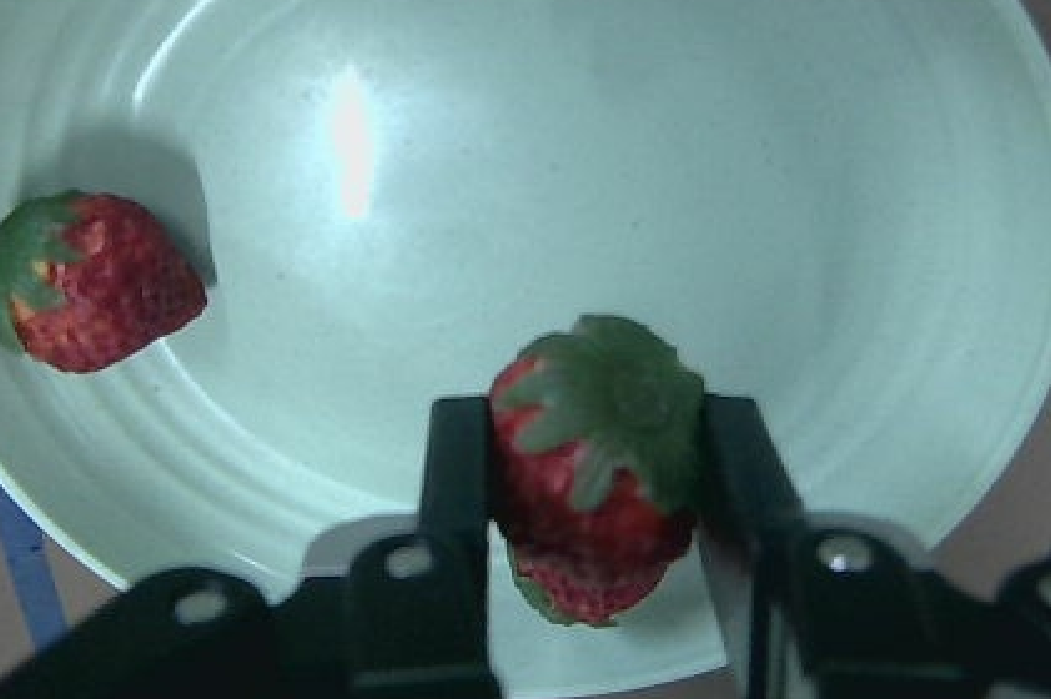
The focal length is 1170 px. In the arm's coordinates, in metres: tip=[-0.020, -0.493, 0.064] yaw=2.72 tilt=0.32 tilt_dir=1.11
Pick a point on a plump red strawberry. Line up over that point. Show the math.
Plump red strawberry: at (86, 280)
Going straight down, the gripper lands at: (598, 461)
Gap right in the image: about -0.083 m
Gap up in the image: about 0.003 m
Image right, in the arm's axes = (cos(yaw), sin(yaw)) = (cos(2.72), sin(2.72)) = (-0.912, 0.409)
Image up, in the arm's axes = (-sin(yaw), cos(yaw)) = (-0.409, -0.912)
Move = gap right * image right + gap up * image up = -0.083 * (-0.912, 0.409) + 0.003 * (-0.409, -0.912) = (0.074, -0.037) m
Goal = tip + move = (-0.020, -0.493) + (0.074, -0.037) = (0.054, -0.530) m
Distance to move = sqrt(0.074^2 + (-0.037)^2) = 0.083 m
Already lined up (within 0.02 m)? 0.083 >= 0.02, so no
